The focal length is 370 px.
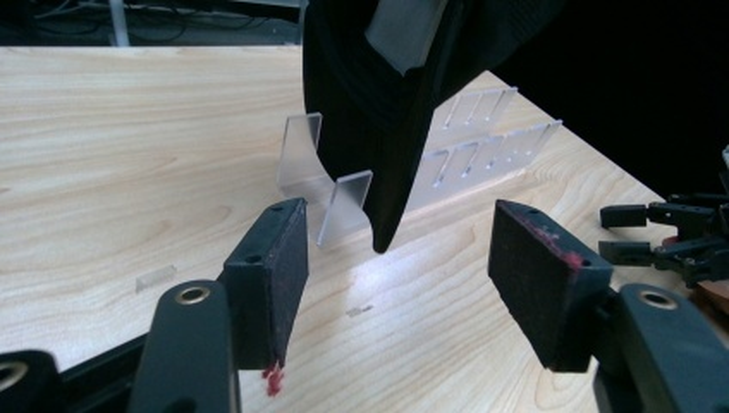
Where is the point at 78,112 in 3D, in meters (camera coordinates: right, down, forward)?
(-0.228, -0.075, 0.294)

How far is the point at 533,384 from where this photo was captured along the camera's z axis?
0.246 m

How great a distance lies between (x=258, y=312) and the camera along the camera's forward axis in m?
0.073

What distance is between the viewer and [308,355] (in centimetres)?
21.7

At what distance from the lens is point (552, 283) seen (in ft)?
0.249

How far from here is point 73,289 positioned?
203 mm

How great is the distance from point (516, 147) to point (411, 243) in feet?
0.528

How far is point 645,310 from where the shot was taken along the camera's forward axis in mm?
62

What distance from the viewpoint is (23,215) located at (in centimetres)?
22.4

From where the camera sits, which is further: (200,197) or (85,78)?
(85,78)

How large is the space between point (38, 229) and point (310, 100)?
18.8 centimetres

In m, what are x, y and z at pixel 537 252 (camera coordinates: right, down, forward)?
(0.038, 0.010, 0.081)

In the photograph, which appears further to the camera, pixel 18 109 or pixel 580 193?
pixel 580 193

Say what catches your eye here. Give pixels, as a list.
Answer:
- clear stand [332,183]

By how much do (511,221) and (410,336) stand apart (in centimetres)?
17.2

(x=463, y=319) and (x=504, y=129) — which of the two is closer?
(x=463, y=319)

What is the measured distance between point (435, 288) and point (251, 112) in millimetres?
237

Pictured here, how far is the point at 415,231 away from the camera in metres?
0.313
